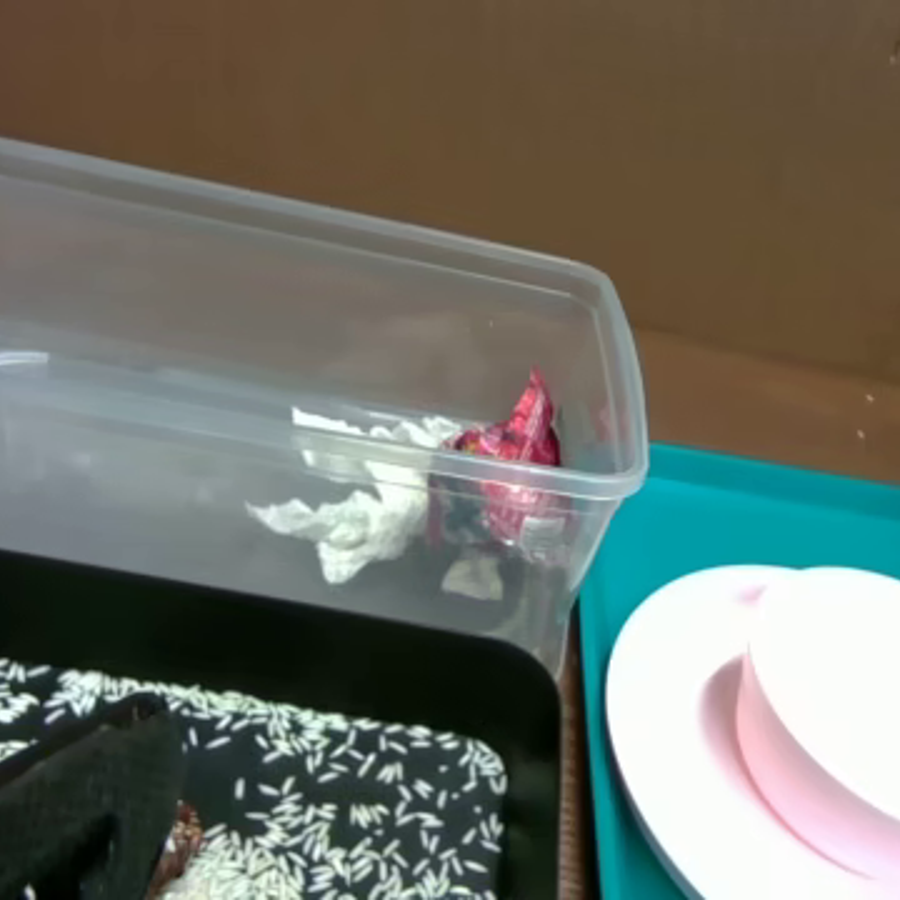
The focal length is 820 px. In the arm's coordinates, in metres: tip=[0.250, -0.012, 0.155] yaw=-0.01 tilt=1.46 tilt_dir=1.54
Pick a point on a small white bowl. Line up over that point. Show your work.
Small white bowl: pixel (873, 666)
Going straight down, the gripper lands: below the picture
Gap right in the picture ≈ 0.145 m
Gap up in the picture ≈ 0.151 m
Picture right, in the arm's axes = (cos(yaw), sin(yaw)) = (cos(-0.01), sin(-0.01)) = (1.000, -0.010)
Picture up, in the arm's axes = (-sin(yaw), cos(yaw)) = (0.010, 1.000)
Move = gap right × picture right + gap up × picture up = 0.145 × (1.000, -0.010) + 0.151 × (0.010, 1.000) = (0.147, 0.150) m
New position = tip + move = (0.250, -0.012) + (0.147, 0.150) = (0.397, 0.138) m
Length of the move = √(0.147² + 0.150²) = 0.210 m
Lined up before the move (within 0.02 m)? 0.210 ≥ 0.02, so no
